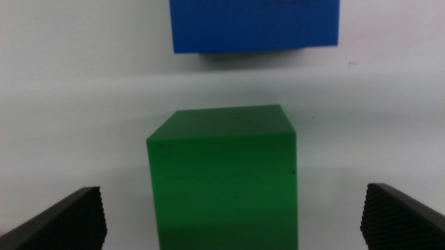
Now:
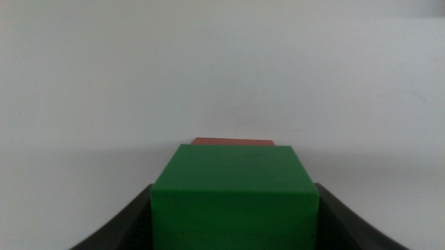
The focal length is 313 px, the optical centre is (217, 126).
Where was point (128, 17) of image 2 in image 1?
out of view
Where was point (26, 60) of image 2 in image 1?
out of view
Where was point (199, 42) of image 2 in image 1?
out of view
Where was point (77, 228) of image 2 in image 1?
out of view
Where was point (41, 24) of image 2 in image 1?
out of view
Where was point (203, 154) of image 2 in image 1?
moved
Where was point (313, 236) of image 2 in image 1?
on the gripper
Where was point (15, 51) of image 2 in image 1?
out of view
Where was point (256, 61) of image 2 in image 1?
out of view
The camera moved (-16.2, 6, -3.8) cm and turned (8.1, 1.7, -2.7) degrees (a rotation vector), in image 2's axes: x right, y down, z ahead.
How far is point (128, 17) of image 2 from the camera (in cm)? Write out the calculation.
In image 1: out of view, so can't triangulate
Depth by eye ≈ 18.6 cm
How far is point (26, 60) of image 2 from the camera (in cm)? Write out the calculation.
In image 1: out of view, so can't triangulate
Depth by eye ≈ 18.7 cm
